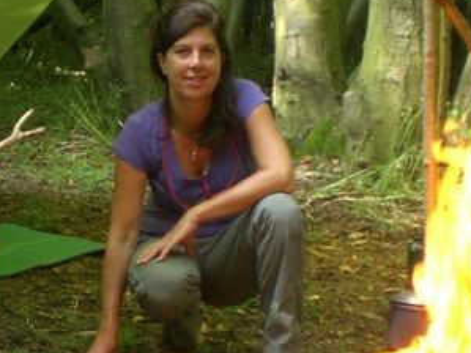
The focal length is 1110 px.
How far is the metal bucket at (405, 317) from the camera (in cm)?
305.1
